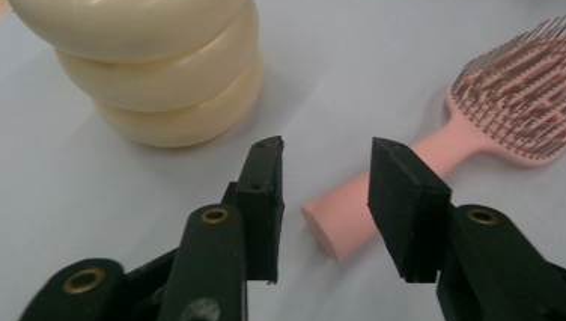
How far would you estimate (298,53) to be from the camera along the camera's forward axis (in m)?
0.238

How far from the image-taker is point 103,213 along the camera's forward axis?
0.598 feet

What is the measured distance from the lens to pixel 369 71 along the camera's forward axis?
22.7cm

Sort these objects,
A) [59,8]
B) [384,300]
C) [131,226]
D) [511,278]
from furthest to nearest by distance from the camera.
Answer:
[131,226]
[384,300]
[59,8]
[511,278]

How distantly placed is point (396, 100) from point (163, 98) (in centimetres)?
14.4

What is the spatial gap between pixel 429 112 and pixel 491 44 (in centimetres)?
8.6

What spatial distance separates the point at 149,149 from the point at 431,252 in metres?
0.171

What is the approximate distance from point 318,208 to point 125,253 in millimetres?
103

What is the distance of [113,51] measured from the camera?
13.1 centimetres

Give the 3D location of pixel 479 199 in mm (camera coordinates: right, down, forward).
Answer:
(109, 22, 178)

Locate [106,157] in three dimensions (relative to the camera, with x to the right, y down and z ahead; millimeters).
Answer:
(-106, -2, 199)

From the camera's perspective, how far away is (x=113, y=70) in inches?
5.68

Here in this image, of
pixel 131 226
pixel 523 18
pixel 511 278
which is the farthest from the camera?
pixel 523 18

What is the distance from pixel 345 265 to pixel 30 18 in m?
0.171

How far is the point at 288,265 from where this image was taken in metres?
0.165

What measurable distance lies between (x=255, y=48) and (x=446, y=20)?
0.165 meters

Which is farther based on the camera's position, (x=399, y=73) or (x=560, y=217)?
(x=399, y=73)

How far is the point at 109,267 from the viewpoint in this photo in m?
0.062

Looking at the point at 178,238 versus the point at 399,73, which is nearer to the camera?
the point at 178,238

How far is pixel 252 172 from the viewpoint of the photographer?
0.087 meters

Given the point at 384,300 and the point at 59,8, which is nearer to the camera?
the point at 59,8

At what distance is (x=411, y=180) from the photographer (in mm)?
79

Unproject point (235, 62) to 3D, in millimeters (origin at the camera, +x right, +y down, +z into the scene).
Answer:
(-24, -49, 165)
